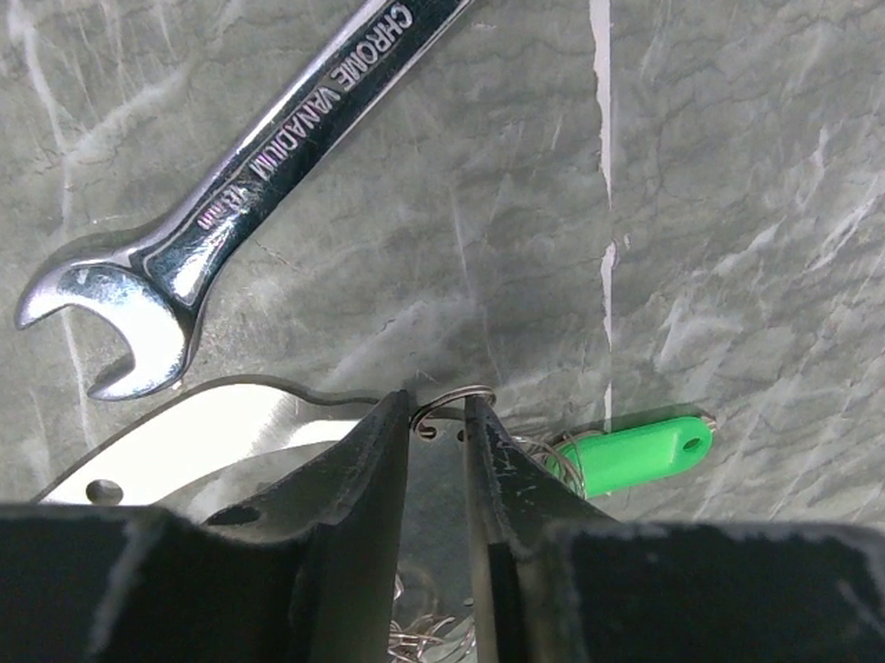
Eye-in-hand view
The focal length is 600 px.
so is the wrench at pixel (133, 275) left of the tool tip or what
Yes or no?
yes
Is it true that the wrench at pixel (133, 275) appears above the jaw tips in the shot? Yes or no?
Yes.
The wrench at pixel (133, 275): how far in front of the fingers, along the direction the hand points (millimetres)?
8 mm more.
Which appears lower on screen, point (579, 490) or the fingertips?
Point (579, 490) is lower in the picture.
